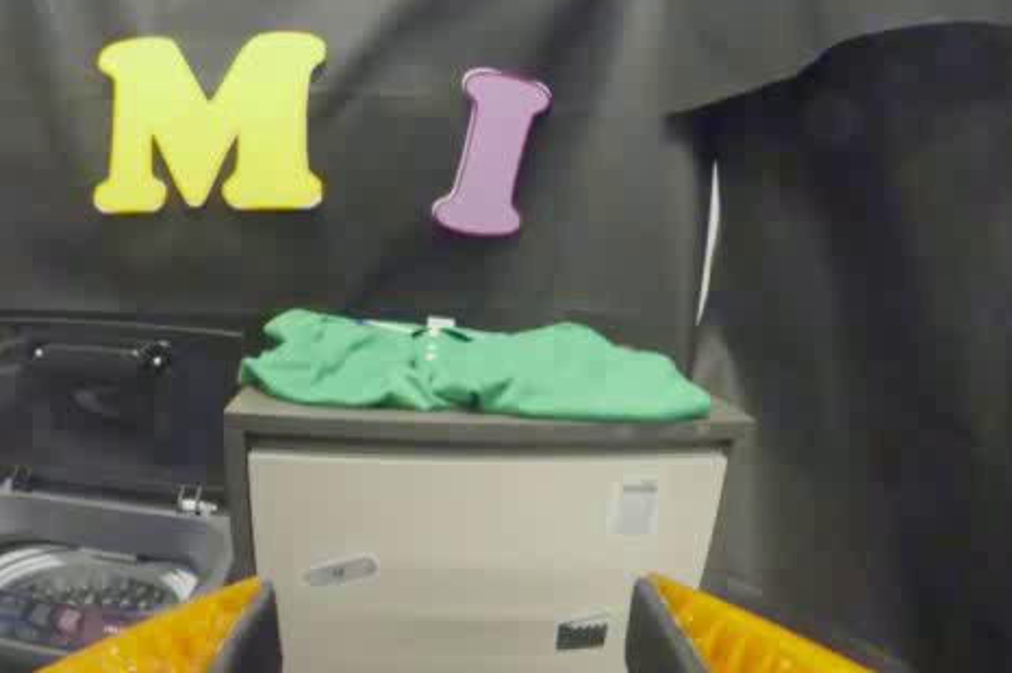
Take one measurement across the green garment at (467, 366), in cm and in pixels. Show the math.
Real size ≈ 33.6 cm
Endpoints: (255, 356), (682, 377)
Apparent size = √((682 - 255)² + (377 - 356)²) = 428 px
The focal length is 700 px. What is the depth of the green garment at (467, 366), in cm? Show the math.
Depth = focal length · real size / apparent size = 700 · 33.6 / 428 = 55.0 cm
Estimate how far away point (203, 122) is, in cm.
96.9
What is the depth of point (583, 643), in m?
0.536
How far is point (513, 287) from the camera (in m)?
1.117
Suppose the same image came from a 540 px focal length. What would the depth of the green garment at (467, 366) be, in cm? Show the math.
Depth = focal length · real size / apparent size = 540 · 33.6 / 428 = 42.4 cm
